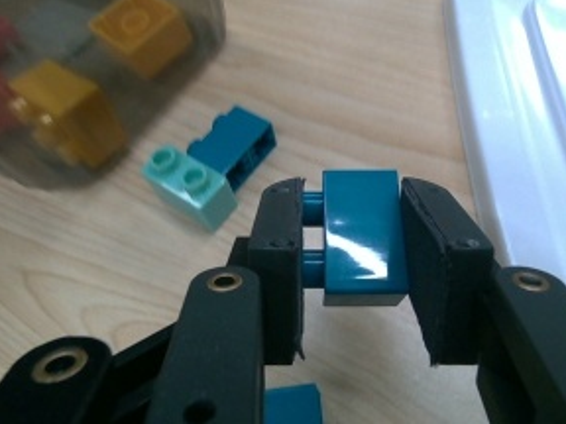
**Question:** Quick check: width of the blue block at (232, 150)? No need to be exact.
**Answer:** 24 mm

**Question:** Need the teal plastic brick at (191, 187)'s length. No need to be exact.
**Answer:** 36 mm

